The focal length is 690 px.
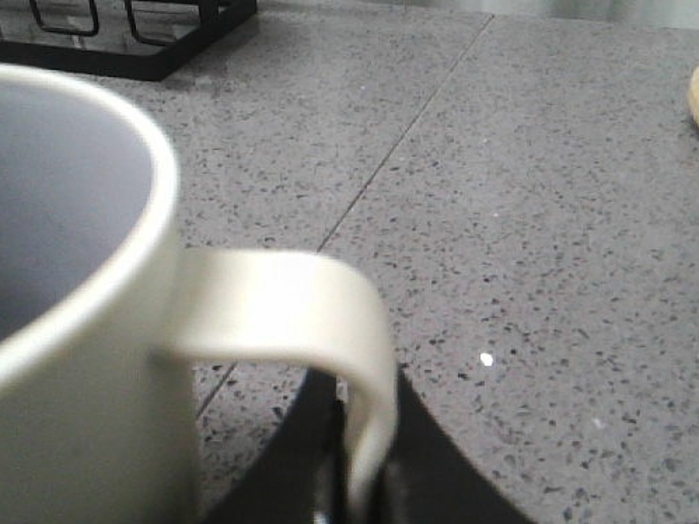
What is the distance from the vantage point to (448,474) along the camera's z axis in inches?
3.13

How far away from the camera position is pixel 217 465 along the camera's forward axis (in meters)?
0.164

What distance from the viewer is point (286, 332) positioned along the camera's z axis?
77 mm

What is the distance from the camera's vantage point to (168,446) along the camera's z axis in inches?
3.55

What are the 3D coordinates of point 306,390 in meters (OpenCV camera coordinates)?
(-0.006, 0.019, 0.102)

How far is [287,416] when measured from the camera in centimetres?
9.4

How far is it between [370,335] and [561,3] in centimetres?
42.1

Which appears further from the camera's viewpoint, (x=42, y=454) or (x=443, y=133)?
(x=443, y=133)

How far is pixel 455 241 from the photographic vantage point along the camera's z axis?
23.7 cm

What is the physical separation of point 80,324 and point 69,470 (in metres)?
0.017

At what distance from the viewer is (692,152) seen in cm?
28.6

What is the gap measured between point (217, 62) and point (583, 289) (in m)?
0.255

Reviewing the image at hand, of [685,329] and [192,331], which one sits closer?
[192,331]

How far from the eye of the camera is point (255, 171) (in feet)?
0.931

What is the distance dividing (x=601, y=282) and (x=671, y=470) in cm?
6.9

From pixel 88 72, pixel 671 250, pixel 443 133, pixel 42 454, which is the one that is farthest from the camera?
pixel 88 72

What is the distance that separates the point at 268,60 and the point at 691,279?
0.845ft

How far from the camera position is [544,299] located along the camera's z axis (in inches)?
8.33

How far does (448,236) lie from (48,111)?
0.162 metres

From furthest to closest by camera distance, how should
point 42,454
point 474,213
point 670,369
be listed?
point 474,213 > point 670,369 > point 42,454

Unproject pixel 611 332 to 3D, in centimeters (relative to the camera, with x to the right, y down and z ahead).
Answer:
(7.4, 2.0, 19.9)

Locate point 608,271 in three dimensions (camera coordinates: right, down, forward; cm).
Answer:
(8.2, 0.3, 22.2)

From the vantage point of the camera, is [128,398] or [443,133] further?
[443,133]
